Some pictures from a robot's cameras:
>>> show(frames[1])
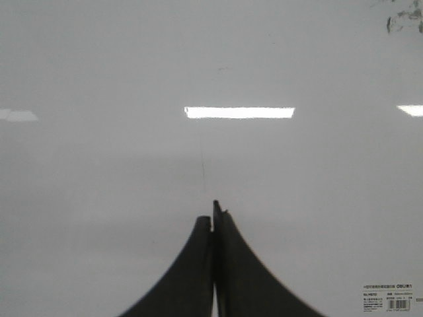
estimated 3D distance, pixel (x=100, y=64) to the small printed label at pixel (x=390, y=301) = 14.7 in.
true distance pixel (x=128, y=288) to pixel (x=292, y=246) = 6.7 in.
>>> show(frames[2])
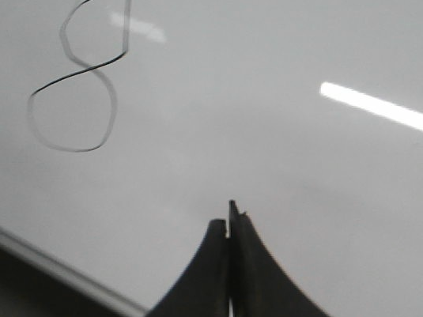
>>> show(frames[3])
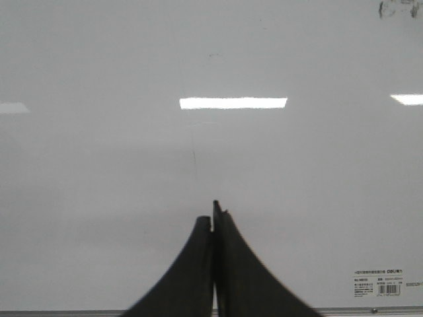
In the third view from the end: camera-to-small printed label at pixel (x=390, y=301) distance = 13.2 in.
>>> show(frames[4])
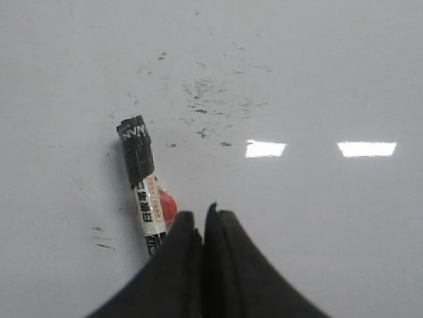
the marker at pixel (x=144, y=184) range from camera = 11.8 in.
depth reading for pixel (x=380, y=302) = 12.7 in.
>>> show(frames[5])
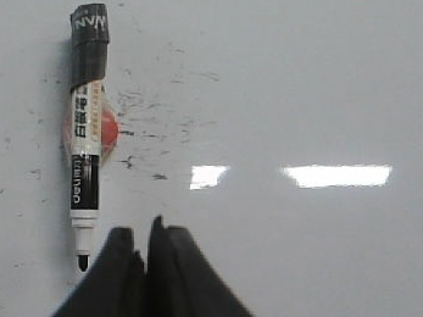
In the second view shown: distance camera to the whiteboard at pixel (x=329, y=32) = 13.2 in.
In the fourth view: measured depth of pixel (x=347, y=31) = 13.0 in.
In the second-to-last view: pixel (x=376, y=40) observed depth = 13.0 in.
